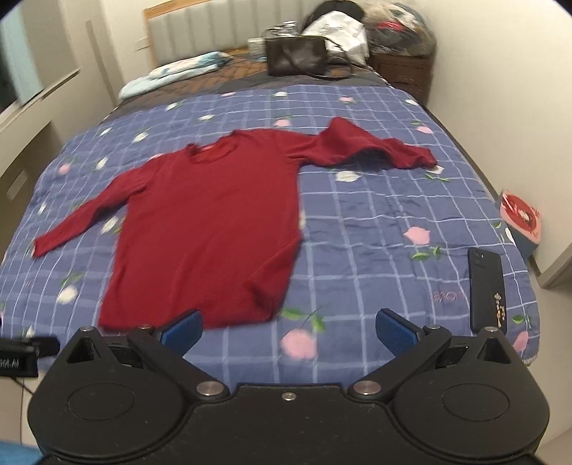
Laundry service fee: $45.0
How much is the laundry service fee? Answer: $45.0
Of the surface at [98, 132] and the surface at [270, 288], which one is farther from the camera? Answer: The surface at [98, 132]
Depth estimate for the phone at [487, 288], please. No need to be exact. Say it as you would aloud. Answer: Thirty-seven centimetres
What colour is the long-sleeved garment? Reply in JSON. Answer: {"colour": "red"}
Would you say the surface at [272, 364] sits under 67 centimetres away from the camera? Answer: Yes
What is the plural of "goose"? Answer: Geese
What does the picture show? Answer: A gripper's view of a bed with a garment laid out on it and a handbag near the headboard.
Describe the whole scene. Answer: A long-sleeved garment is spread out on a bed with a patterned cover, and a dark phone-like object lies near the right edge. A handbag and some folded cloth sit towards the headboard, with a cluttered bedside cabinet behind. Black gripper parts with blue tips fill the bottom of the view.
